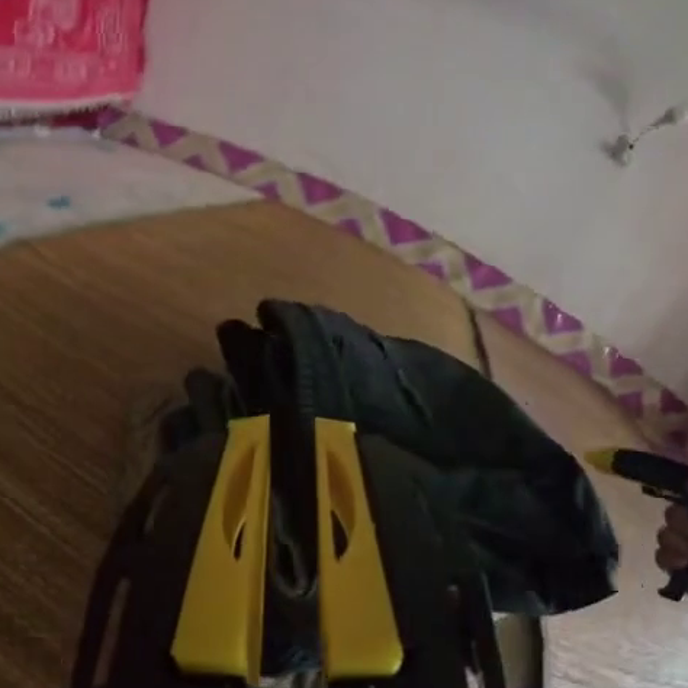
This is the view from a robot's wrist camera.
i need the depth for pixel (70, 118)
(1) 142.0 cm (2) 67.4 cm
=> 1
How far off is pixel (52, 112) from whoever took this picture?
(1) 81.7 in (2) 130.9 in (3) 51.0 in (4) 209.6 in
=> 3
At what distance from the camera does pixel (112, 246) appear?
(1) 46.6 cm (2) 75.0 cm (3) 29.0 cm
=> 2
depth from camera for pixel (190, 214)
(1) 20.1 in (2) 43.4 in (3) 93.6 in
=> 2
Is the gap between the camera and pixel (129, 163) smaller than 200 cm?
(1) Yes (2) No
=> 1
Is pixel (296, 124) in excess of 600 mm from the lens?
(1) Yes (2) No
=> 1
